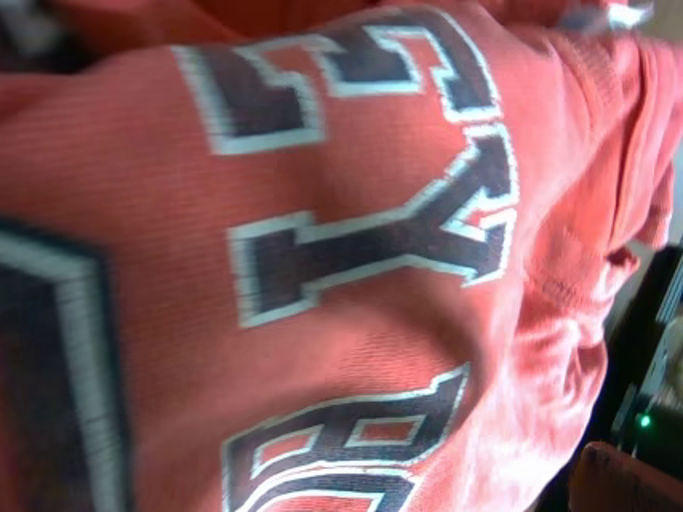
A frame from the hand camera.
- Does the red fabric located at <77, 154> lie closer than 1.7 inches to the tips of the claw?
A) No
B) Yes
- A) No
